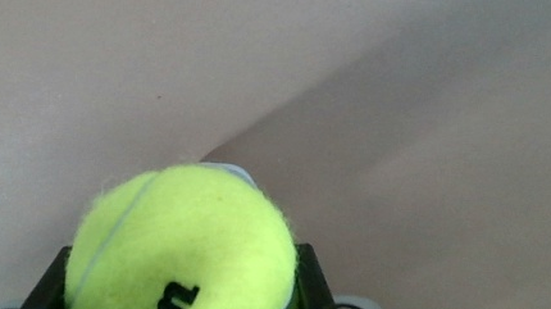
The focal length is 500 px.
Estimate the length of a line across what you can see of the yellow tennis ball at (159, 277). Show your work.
True span ≈ 6.0 cm
Edges: (65, 277), (294, 277)
Span in pixels = 294 - 65 = 229 px
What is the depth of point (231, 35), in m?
0.386
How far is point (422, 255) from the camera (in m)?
0.390
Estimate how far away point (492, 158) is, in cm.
38.0
